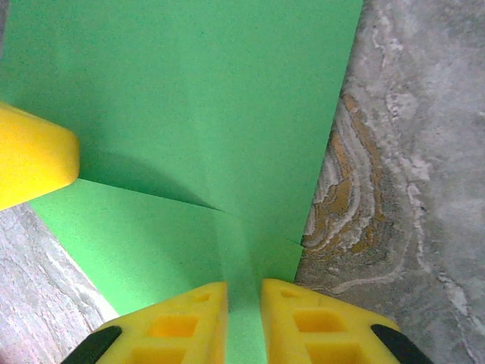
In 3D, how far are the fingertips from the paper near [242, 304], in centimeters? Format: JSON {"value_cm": 0.6}
